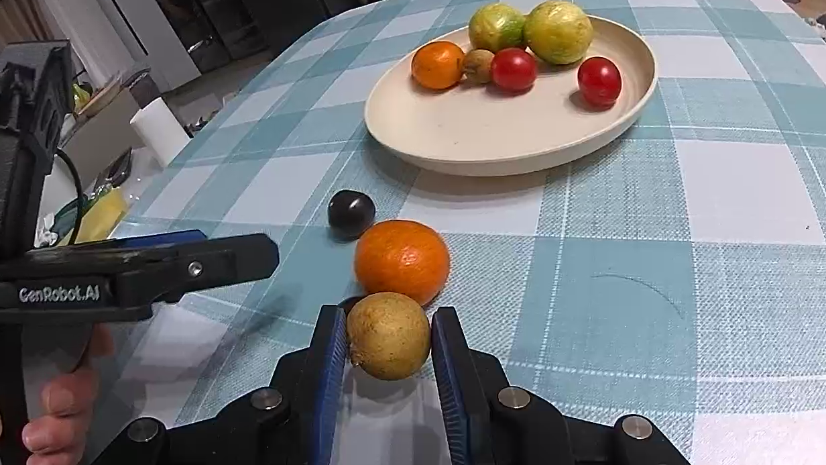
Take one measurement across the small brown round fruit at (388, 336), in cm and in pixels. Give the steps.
True size ~ 2.7 cm
Edges: (388, 292), (388, 380)
Size in the image = 380 - 292 = 88 px
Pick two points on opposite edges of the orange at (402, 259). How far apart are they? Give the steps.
True size ~ 3.9 cm
Edges: (355, 249), (449, 270)
Size in the image = sqrt((449 - 355)**2 + (270 - 249)**2) = 96 px
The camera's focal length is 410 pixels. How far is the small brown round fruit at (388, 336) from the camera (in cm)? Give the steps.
Distance from the camera = focal length * true size / size in the image = 410 * 2.7 / 88 = 12.6 cm
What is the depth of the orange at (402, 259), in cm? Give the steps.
Distance from the camera = focal length * true size / size in the image = 410 * 3.9 / 96 = 16.7 cm
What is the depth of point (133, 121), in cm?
61.3
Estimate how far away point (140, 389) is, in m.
0.202
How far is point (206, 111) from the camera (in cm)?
218.5
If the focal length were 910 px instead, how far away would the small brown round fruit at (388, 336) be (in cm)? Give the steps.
Distance from the camera = focal length * true size / size in the image = 910 * 2.7 / 88 = 27.9 cm
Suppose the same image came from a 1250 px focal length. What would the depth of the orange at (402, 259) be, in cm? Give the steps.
Distance from the camera = focal length * true size / size in the image = 1250 * 3.9 / 96 = 50.8 cm
